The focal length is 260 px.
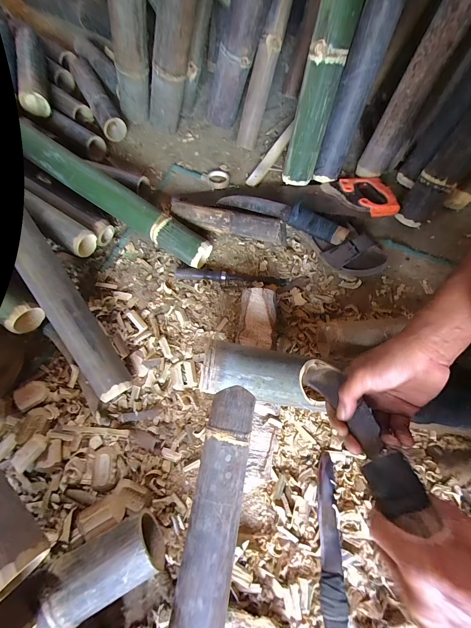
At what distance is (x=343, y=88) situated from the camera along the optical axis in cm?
50.8

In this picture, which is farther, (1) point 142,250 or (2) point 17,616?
(1) point 142,250

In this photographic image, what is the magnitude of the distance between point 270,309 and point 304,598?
439 millimetres

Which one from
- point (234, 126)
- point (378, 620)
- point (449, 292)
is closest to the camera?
point (449, 292)

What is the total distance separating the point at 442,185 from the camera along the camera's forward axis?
1.686 ft

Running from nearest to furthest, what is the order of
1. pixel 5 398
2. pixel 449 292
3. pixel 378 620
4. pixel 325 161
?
pixel 449 292 → pixel 378 620 → pixel 5 398 → pixel 325 161

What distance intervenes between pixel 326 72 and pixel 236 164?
26.1 cm

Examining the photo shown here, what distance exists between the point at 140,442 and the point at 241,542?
0.732 ft

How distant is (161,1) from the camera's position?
48.6 cm

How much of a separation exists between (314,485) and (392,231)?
0.549m

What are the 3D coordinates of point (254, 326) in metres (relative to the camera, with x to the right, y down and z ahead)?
(0.034, 0.022, 0.478)

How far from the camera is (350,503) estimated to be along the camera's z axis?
0.427 m

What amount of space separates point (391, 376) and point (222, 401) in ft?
0.716

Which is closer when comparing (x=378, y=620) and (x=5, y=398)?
(x=378, y=620)

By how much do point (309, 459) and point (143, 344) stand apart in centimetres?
36.8

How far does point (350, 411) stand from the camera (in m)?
0.316

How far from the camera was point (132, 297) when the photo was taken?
0.554 m

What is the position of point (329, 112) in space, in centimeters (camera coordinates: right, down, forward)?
(18.4, -39.7, 52.1)

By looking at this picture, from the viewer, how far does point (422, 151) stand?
22.85 inches

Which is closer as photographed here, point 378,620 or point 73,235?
point 378,620

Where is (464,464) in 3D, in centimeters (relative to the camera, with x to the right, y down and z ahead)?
(38.0, 25.1, 44.0)

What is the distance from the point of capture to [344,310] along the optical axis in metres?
0.543

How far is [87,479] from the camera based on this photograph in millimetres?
438
